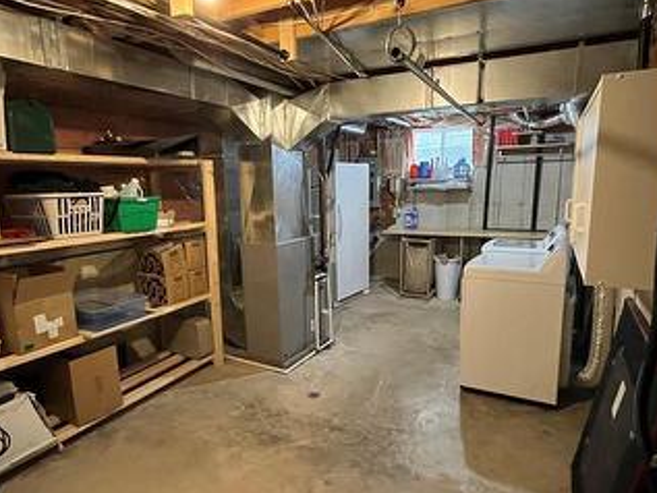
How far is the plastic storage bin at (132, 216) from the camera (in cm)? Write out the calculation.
Endpoints: (104, 215), (159, 214)
Actual size: about 33.3 cm
Apparent size = sqrt((159 - 104)^2 + (215 - 214)^2) = 55 px
Focal length: about 440 px
Depth = focal length * actual size / apparent size = 440 * 33.3 / 55 = 266.4 cm
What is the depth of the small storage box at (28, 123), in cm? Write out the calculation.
Endpoints: (31, 99), (31, 153)
Actual size: about 26.6 cm
Apparent size = 153 - 99 = 54 px
Depth = focal length * actual size / apparent size = 440 * 26.6 / 54 = 216.7 cm
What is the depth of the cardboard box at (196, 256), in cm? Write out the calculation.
Endpoints: (194, 237), (197, 269)
Actual size: about 23.9 cm
Apparent size = sqrt((197 - 194)^2 + (269 - 237)^2) = 32 px
Depth = focal length * actual size / apparent size = 440 * 23.9 / 32 = 328.6 cm
